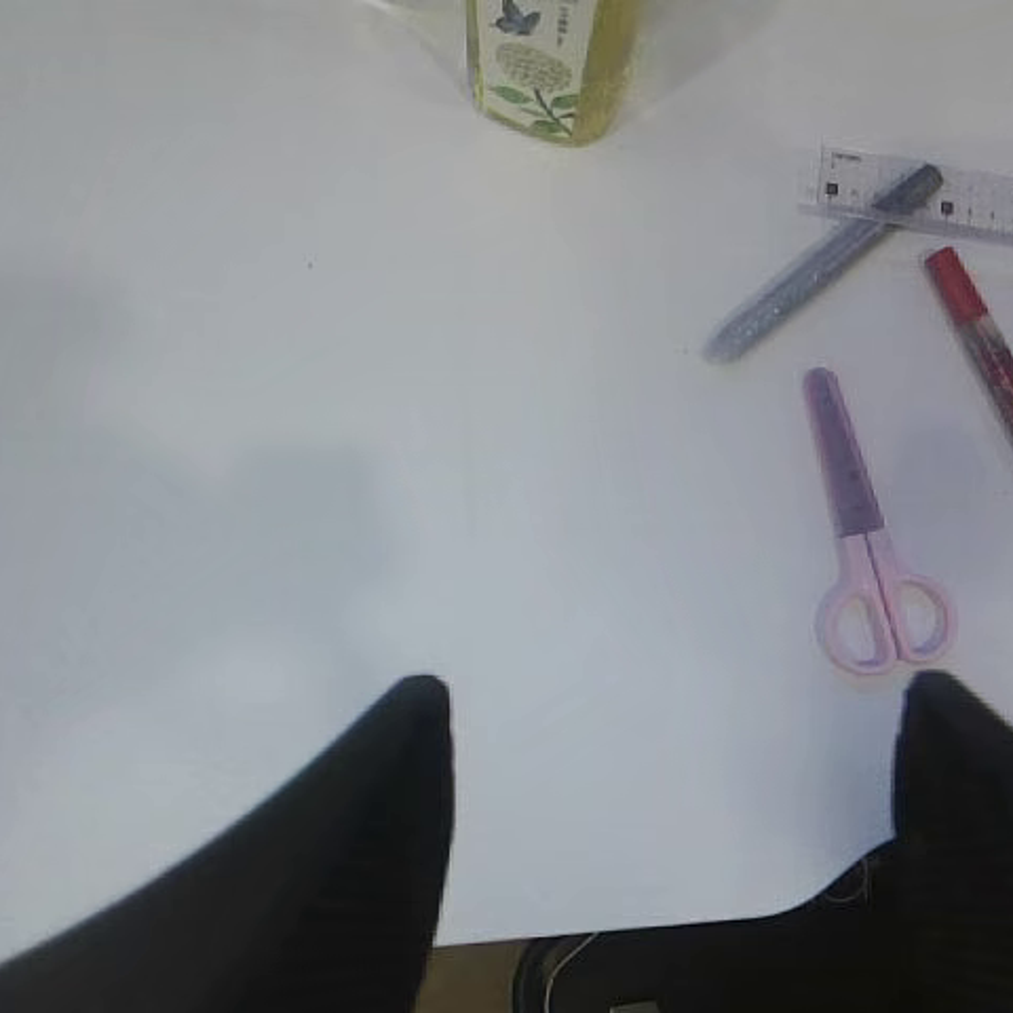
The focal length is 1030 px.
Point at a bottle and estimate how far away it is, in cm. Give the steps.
Position in the image: (551, 62)
Endpoints: (471, 72), (627, 72)
Size in the image = 627 - 471 = 156 px
True size ≈ 5.9 cm
Depth = focal length · true size / size in the image = 1030 · 5.9 / 156 = 39.0 cm
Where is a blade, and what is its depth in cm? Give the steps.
Position in the image: (855, 507)
Endpoints: (822, 369), (860, 533)
Size in the image = √((860 - 822)² + (533 - 369)²) = 168 px
True size ≈ 6.8 cm
Depth = focal length · true size / size in the image = 1030 · 6.8 / 168 = 41.7 cm
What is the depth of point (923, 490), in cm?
41.8
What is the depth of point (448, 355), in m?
0.402
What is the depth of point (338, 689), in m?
0.370
